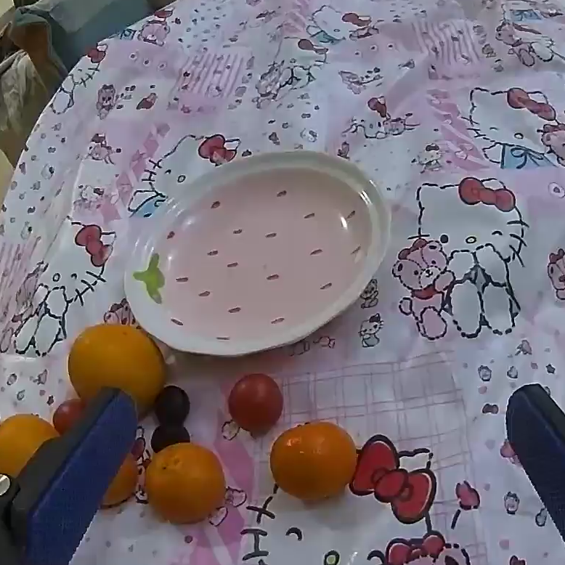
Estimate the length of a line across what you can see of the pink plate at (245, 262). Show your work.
True size ~ 19.3 cm
Opposite edges: (140, 323), (374, 185)
Size in the image = sqrt((374 - 140)**2 + (323 - 185)**2) = 272 px
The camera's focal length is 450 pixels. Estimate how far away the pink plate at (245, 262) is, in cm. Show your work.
Distance from the camera = focal length * true size / size in the image = 450 * 19.3 / 272 = 31.9 cm
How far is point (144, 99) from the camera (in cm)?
50.9
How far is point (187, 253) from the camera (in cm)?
34.9
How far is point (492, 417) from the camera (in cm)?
20.8
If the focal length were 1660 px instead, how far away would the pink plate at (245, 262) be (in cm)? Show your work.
Distance from the camera = focal length * true size / size in the image = 1660 * 19.3 / 272 = 117.8 cm
